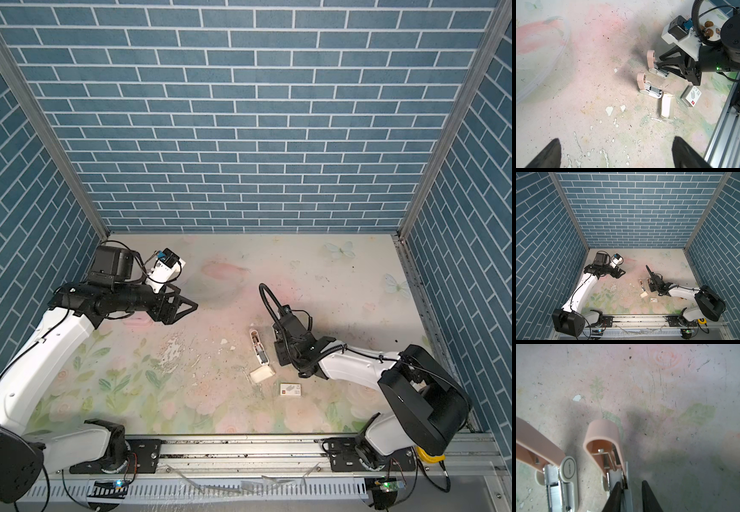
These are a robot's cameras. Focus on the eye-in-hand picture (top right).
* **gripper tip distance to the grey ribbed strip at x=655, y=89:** 29cm
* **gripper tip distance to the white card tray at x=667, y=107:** 31cm
